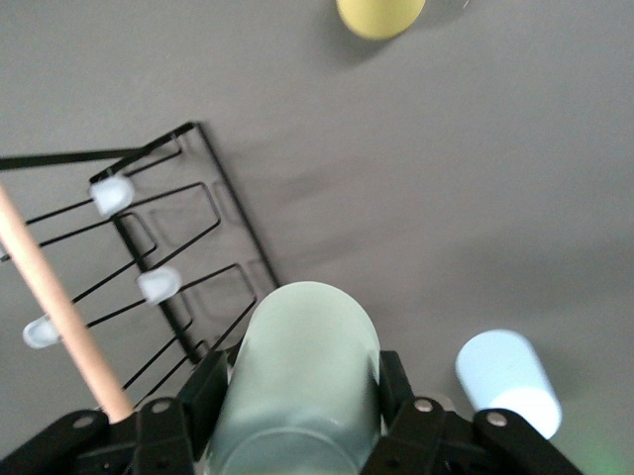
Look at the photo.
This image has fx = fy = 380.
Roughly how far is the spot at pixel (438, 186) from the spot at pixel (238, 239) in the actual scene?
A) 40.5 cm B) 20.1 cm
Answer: B) 20.1 cm
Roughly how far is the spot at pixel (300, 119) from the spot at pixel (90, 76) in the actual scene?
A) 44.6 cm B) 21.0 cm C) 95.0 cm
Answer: B) 21.0 cm
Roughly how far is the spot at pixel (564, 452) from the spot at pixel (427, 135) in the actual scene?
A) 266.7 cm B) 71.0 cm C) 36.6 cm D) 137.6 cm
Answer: C) 36.6 cm
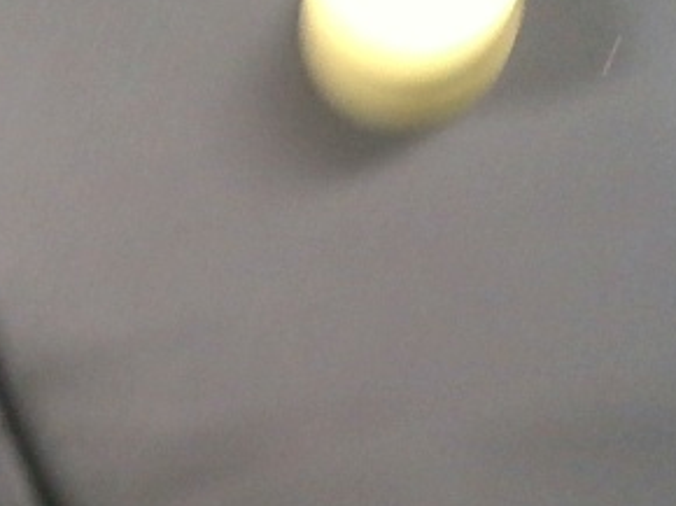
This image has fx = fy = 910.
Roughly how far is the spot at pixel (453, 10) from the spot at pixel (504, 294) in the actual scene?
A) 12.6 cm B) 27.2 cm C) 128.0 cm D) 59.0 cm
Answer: A) 12.6 cm
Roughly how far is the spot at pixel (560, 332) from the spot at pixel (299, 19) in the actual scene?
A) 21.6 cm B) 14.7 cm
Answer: B) 14.7 cm
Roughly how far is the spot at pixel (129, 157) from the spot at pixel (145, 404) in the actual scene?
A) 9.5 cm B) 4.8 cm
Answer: A) 9.5 cm
